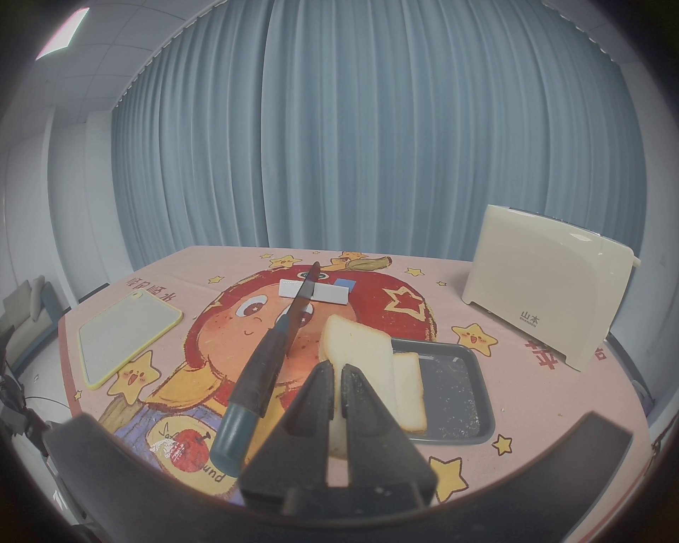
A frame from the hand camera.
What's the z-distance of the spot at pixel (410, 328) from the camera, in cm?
The depth is 22.4 centimeters.

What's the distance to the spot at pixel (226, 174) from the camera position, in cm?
The camera is 100.7 centimeters from the spot at pixel (226, 174).

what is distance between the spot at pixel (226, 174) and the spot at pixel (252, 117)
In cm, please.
Somewhere around 40.4 centimeters.

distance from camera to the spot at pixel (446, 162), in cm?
Looks like 73.1 centimeters.

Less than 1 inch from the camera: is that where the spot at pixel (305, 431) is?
no

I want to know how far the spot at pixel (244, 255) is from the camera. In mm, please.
The depth is 502 millimeters.

